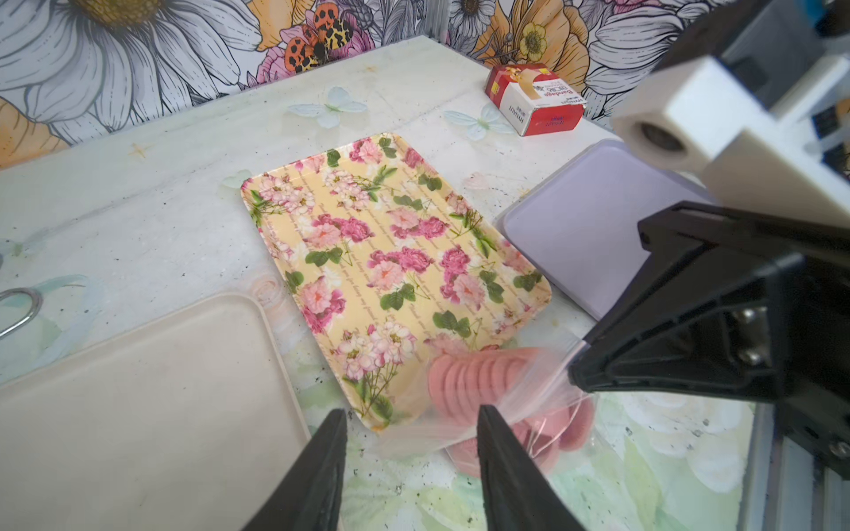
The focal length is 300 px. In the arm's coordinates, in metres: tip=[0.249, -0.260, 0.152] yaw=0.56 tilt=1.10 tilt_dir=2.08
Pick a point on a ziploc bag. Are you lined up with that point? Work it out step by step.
Ziploc bag: pixel (518, 379)
Spot straight below the gripper: (395, 459)
Offset right in the picture ≈ 0.059 m
Offset up in the picture ≈ 0.029 m
Picture right, in the arm's axes = (cos(yaw), sin(yaw)) = (cos(0.56), sin(0.56)) = (0.847, 0.531)
Picture up, in the arm's axes = (-sin(yaw), cos(yaw)) = (-0.531, 0.847)
Move = offset right × picture right + offset up × picture up = 0.059 × (0.847, 0.531) + 0.029 × (-0.531, 0.847) = (0.035, 0.056) m
Goal = tip + move = (0.249, -0.260) + (0.035, 0.056) = (0.284, -0.204) m
Length of the move = √(0.035² + 0.056²) = 0.066 m
Lined up (within 0.02 m)? 0.066 ≥ 0.02, so no
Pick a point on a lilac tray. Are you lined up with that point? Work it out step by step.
Lilac tray: pixel (571, 225)
Spot straight below the gripper: (395, 459)
Offset right in the picture ≈ 0.207 m
Offset up in the picture ≈ 0.229 m
Picture right, in the arm's axes = (cos(yaw), sin(yaw)) = (cos(0.56), sin(0.56)) = (0.847, 0.531)
Picture up, in the arm's axes = (-sin(yaw), cos(yaw)) = (-0.531, 0.847)
Move = offset right × picture right + offset up × picture up = 0.207 × (0.847, 0.531) + 0.229 × (-0.531, 0.847) = (0.054, 0.304) m
Goal = tip + move = (0.249, -0.260) + (0.054, 0.304) = (0.303, 0.044) m
Length of the move = √(0.054² + 0.304²) = 0.309 m
Lined up (within 0.02 m)? 0.309 ≥ 0.02, so no
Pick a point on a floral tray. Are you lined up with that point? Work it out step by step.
Floral tray: pixel (411, 284)
Spot straight below the gripper: (395, 459)
Offset right in the picture ≈ 0.011 m
Offset up in the picture ≈ 0.137 m
Picture right, in the arm's axes = (cos(yaw), sin(yaw)) = (cos(0.56), sin(0.56)) = (0.847, 0.531)
Picture up, in the arm's axes = (-sin(yaw), cos(yaw)) = (-0.531, 0.847)
Move = offset right × picture right + offset up × picture up = 0.011 × (0.847, 0.531) + 0.137 × (-0.531, 0.847) = (-0.063, 0.122) m
Goal = tip + move = (0.249, -0.260) + (-0.063, 0.122) = (0.186, -0.138) m
Length of the move = √((-0.063)² + 0.122²) = 0.137 m
Lined up (within 0.02 m)? 0.137 ≥ 0.02, so no
